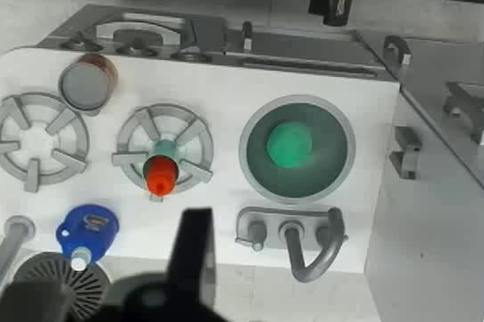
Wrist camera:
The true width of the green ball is 65 millimetres.
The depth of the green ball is 938 millimetres.
